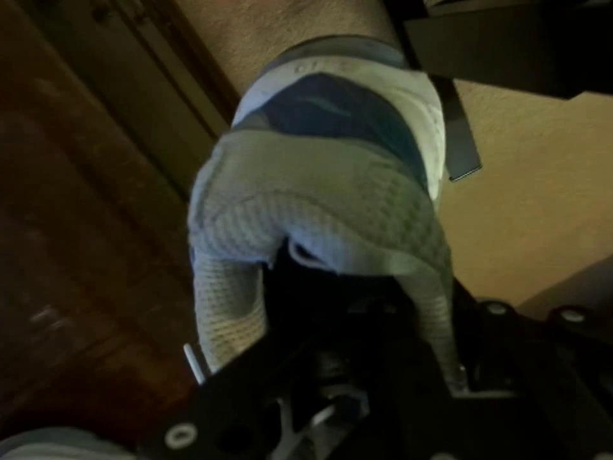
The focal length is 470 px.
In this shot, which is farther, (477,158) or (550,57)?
(477,158)

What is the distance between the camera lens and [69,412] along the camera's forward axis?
1.161ft

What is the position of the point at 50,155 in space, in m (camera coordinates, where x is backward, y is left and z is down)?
(-0.278, 0.146, -0.043)

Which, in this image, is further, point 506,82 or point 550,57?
point 506,82

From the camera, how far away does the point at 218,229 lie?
0.371 feet

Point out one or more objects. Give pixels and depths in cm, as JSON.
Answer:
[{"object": "floor", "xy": [547, 204], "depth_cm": 119.6}]

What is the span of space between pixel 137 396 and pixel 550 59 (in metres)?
0.47

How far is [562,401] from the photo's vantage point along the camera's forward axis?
0.268ft

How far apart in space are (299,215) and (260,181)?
0.01 m

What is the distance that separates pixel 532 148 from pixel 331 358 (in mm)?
1181

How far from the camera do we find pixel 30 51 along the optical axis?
25.5cm

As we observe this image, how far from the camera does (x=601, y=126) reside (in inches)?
44.40

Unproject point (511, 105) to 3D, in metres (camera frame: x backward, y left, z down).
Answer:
(-1.088, -0.487, -0.296)

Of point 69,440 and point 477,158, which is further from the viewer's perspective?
point 477,158

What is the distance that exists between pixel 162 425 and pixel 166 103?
41.1 cm

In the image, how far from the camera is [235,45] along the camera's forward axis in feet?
3.25

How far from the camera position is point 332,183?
0.11 metres

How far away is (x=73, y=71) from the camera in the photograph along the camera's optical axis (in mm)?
263
